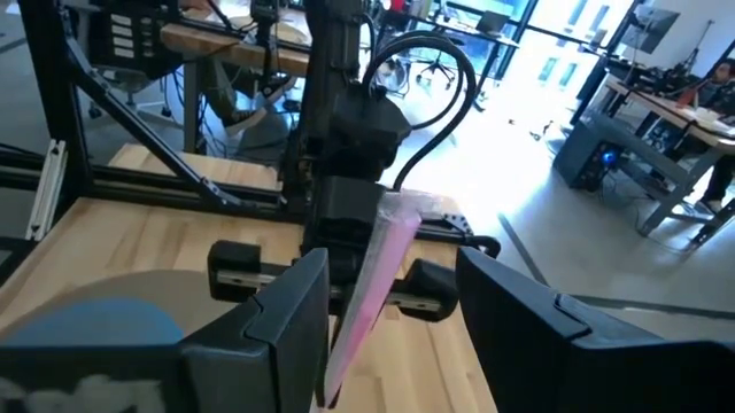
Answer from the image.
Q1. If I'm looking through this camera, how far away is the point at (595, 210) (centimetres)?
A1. 301.8 cm.

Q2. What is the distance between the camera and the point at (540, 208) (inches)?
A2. 110.9 in.

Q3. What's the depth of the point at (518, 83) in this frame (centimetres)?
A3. 473.6 cm.

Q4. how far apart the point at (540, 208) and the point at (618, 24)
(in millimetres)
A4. 2287 mm.

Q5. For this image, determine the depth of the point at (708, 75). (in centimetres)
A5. 308.9 cm.

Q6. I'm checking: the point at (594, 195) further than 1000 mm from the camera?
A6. Yes.

